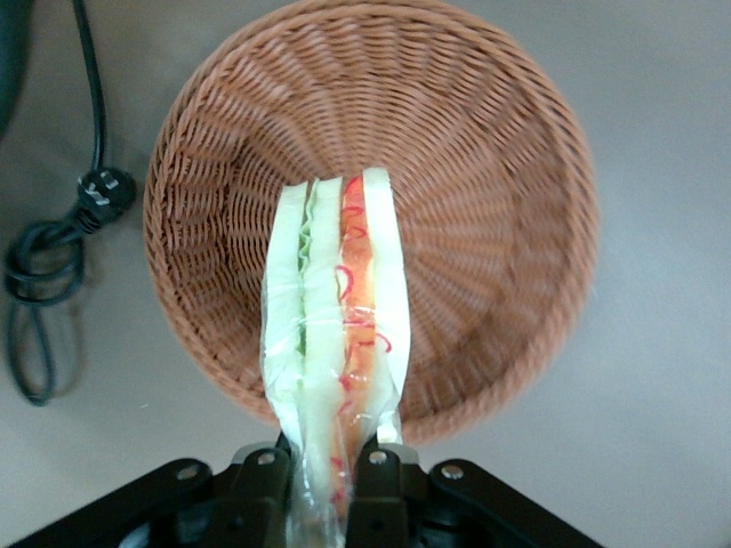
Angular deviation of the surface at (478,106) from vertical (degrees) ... 30
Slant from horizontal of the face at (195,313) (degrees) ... 58
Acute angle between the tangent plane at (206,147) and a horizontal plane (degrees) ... 61
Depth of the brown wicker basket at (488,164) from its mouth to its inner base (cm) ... 4
